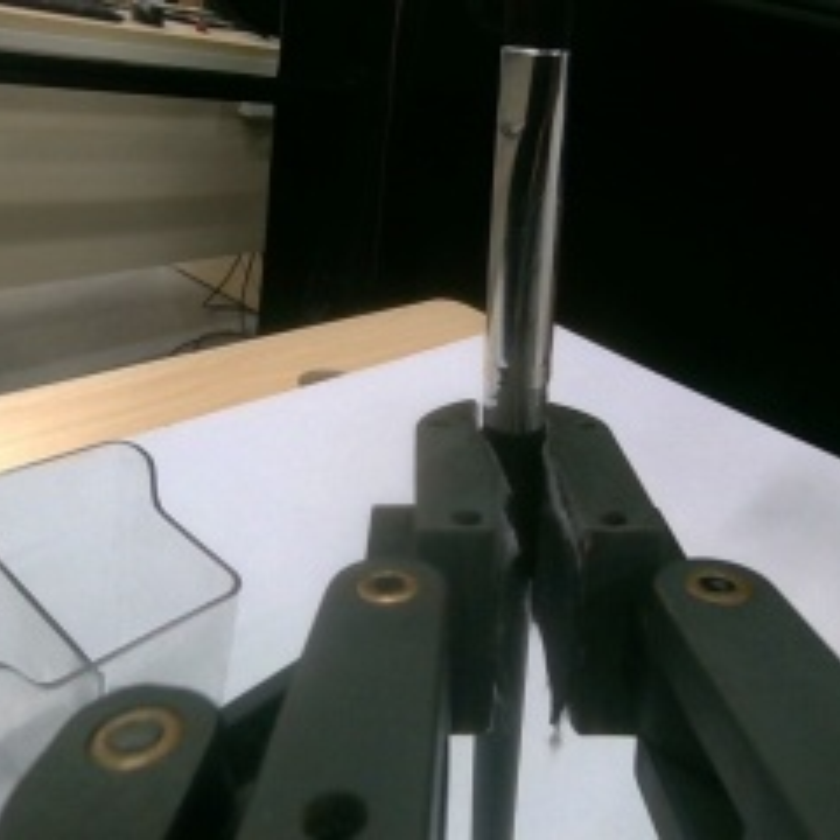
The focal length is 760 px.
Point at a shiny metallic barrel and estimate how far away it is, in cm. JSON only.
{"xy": [523, 229], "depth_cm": 8.6}
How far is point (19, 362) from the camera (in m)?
1.68
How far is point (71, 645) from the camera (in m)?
0.18
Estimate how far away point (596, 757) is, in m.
0.29
